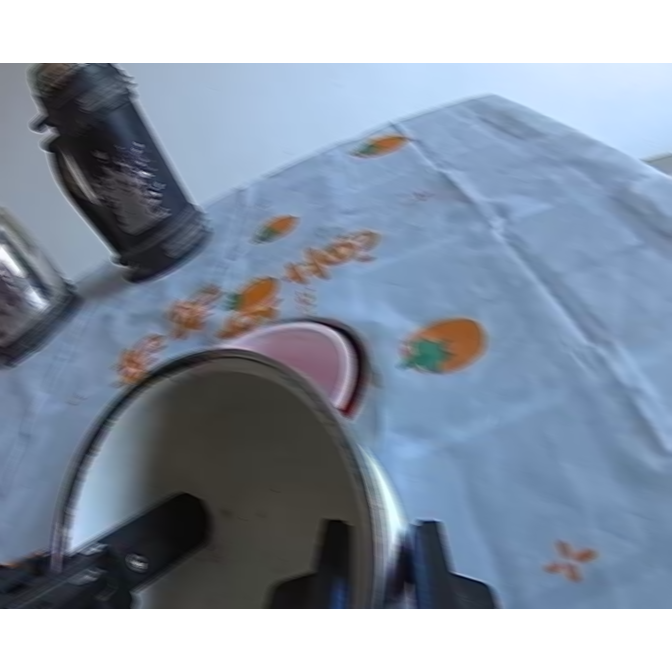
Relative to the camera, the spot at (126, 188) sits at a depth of 24 inches.
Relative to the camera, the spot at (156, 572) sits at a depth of 5 inches.
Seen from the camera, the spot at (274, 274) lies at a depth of 20 inches.
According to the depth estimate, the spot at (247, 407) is 6 inches from the camera.
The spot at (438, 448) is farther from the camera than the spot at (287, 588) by 7 inches.
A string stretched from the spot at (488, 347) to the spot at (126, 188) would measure 20 inches.
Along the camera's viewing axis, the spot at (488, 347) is 12 inches out.
